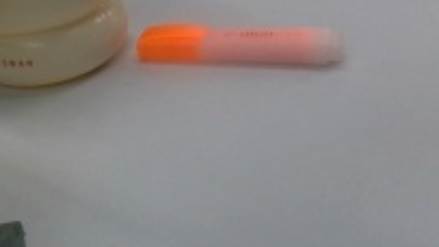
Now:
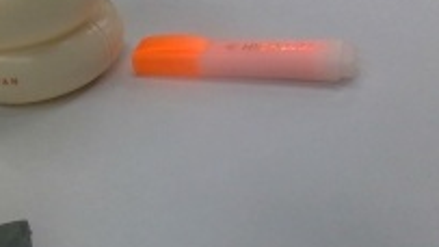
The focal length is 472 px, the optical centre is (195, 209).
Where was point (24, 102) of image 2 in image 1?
[36, 85]
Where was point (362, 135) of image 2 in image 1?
[350, 111]
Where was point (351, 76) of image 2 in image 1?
[339, 60]
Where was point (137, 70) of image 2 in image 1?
[141, 56]
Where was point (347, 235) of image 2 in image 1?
[337, 194]
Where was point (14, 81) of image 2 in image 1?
[27, 63]
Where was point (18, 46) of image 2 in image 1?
[32, 30]
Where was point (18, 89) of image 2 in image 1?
[31, 71]
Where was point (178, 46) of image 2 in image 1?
[180, 34]
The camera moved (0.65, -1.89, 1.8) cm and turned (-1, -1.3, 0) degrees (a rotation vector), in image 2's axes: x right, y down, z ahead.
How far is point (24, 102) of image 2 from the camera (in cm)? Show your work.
In image 1: (36, 85)
Lens distortion: small
Corrected for the turn = (36, 85) rotated by (1, 1.3, 0) degrees = (47, 77)
Parallax in y = 77 - 102 = -25 px
Pixels from centre = 77 - 209 = -132 px
Depth = (focal length * move down - pixels from centre * move ahead) / parallax = (472 * (-1.89) - (-132) * 1.8) / (-25) = (-892.08 - (-237.6)) / (-25) = -654.48 / (-25) = 26.2 cm
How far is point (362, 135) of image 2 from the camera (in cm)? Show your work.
In image 1: (350, 111)
Lens distortion: small
Corrected for the turn = (350, 111) rotated by (1, 1.3, 0) degrees = (363, 102)
Parallax in y = 102 - 135 = -33 px
Pixels from centre = 102 - 209 = -107 px
Depth = (focal length * move down - pixels from centre * move ahead) / parallax = (472 * (-1.89) - (-107) * 1.8) / (-33) = (-892.08 - (-192.6)) / (-33) = -699.48 / (-33) = 21.2 cm
